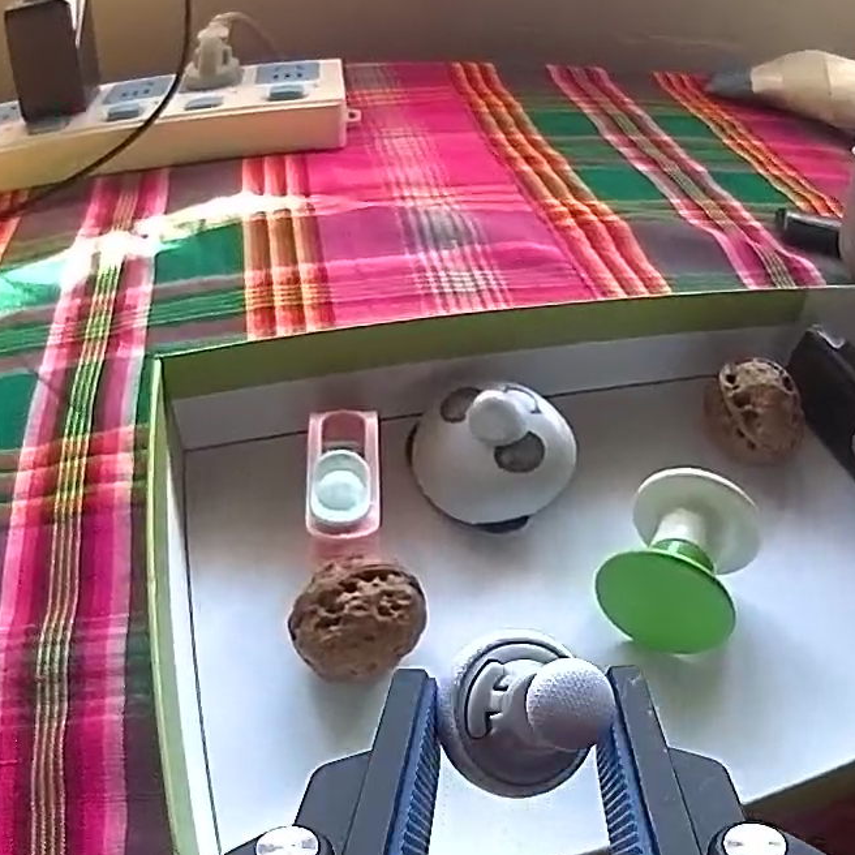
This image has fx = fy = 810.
Which edge of the image, left or right, should be trimmed inward to remove the walnut at pixel (359, 619) while keeping the small grey ball-headed mount at pixel (515, 710)? left
If the arm must approach the walnut at pixel (359, 619) from the side without crossing over the small grey ball-headed mount at pixel (515, 710) in the image, should it come from the left or right? left
